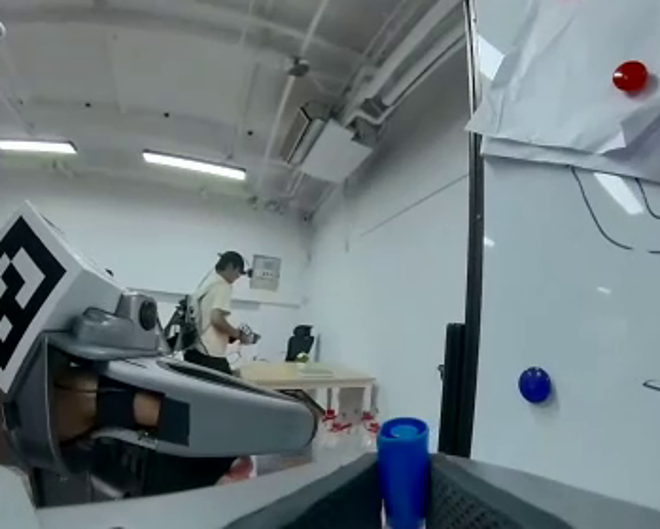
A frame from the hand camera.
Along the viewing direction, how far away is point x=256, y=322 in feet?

14.4

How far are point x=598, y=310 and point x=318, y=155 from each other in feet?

10.3

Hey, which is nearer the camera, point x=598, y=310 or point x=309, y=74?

point x=598, y=310

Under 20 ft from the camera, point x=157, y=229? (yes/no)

yes

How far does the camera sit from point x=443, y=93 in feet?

6.9

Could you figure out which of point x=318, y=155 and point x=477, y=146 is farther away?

point x=318, y=155

